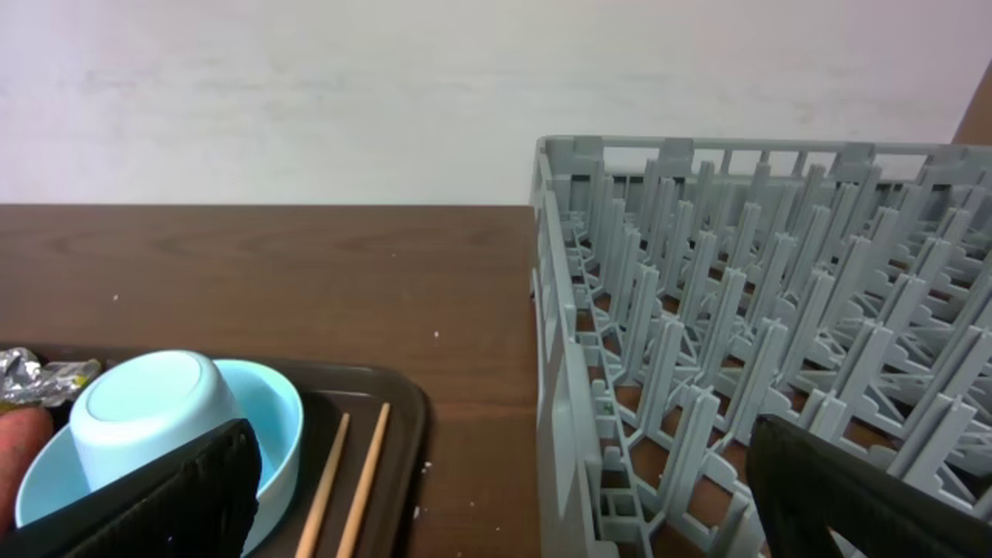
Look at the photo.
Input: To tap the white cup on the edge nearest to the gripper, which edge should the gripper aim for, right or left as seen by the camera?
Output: right
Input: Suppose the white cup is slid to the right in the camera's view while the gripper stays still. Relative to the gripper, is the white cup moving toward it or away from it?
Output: toward it
